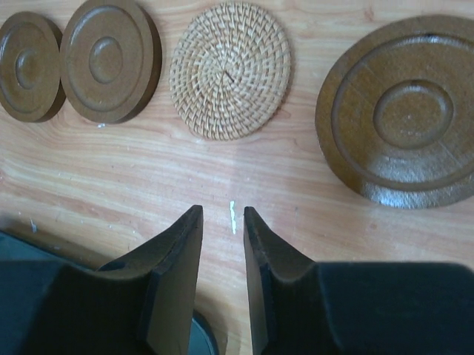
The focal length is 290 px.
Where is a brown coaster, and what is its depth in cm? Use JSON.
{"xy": [395, 109], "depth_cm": 17.2}
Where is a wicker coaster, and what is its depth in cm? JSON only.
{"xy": [231, 66], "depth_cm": 21.0}
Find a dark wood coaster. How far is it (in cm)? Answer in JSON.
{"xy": [32, 94], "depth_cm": 29.5}
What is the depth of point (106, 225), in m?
0.283
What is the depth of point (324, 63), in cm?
19.0
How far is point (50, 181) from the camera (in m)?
0.310
